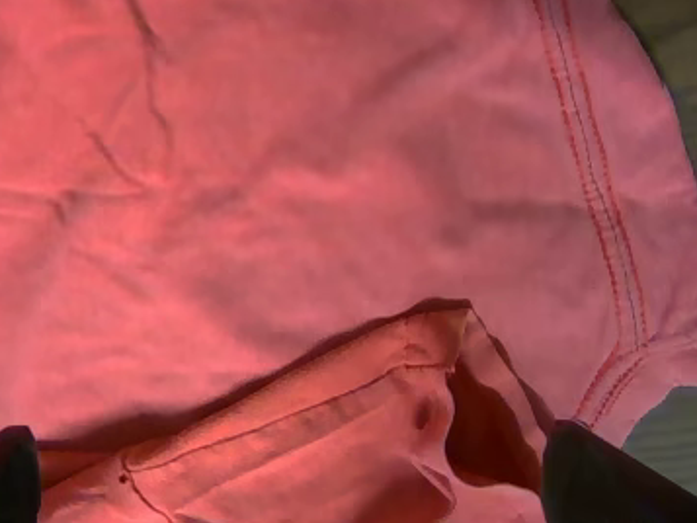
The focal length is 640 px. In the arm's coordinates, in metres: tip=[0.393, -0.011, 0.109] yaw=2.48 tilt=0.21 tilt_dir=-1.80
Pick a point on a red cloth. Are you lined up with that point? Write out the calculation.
Red cloth: at (120, 135)
Going straight down, the gripper lands at: (319, 264)
Error right in the picture: about -0.065 m
Error up in the picture: about 0.042 m
Picture right, in the arm's axes = (cos(yaw), sin(yaw)) = (cos(2.48), sin(2.48)) = (-0.789, 0.614)
Picture up, in the arm's axes = (-sin(yaw), cos(yaw)) = (-0.614, -0.789)
Move = error right * picture right + error up * picture up = -0.065 * (-0.789, 0.614) + 0.042 * (-0.614, -0.789) = (0.025, -0.073) m
Target = tip + move = (0.393, -0.011) + (0.025, -0.073) = (0.418, -0.084) m
Length of the move = sqrt(0.025^2 + (-0.073)^2) = 0.077 m
Lined up (within 0.02 m)? 0.077 >= 0.02, so no
